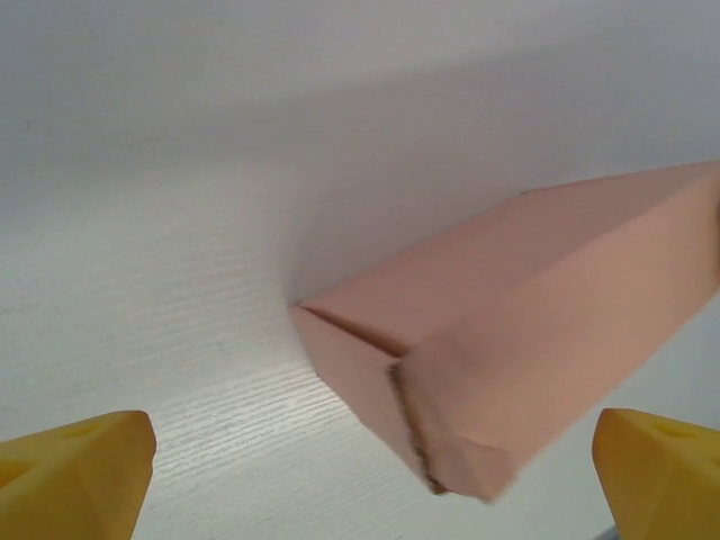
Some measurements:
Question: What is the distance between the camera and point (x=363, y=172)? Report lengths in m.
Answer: 0.203m

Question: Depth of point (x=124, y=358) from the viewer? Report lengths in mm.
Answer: 170mm

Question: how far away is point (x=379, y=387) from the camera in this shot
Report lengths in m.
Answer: 0.119m

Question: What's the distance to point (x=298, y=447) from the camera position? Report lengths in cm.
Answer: 20.6cm

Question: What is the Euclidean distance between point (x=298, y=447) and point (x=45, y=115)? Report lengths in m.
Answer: 0.168m

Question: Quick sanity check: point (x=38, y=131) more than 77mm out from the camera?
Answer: yes

